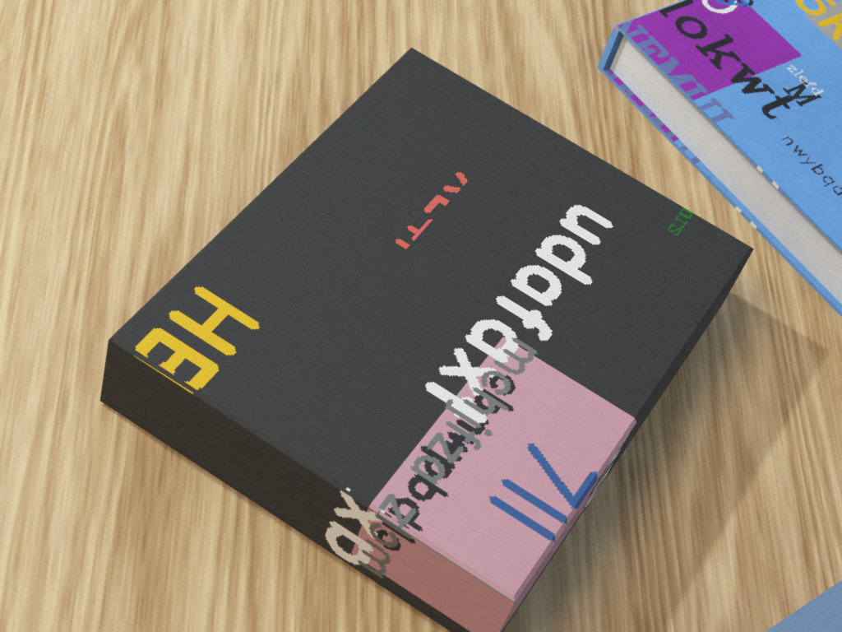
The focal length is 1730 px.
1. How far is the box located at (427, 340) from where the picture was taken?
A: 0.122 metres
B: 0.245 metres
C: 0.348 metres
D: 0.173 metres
C: 0.348 metres
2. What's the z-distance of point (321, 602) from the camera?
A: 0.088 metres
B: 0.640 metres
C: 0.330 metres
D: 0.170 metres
C: 0.330 metres
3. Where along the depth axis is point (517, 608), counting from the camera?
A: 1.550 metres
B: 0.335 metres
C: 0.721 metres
B: 0.335 metres
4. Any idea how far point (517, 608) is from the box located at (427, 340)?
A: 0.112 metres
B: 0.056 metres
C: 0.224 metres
B: 0.056 metres
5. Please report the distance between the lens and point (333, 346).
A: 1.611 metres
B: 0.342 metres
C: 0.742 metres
B: 0.342 metres
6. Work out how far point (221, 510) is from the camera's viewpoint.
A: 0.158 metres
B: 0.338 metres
B: 0.338 metres
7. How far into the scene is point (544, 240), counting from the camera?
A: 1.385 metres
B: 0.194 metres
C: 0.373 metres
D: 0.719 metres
C: 0.373 metres
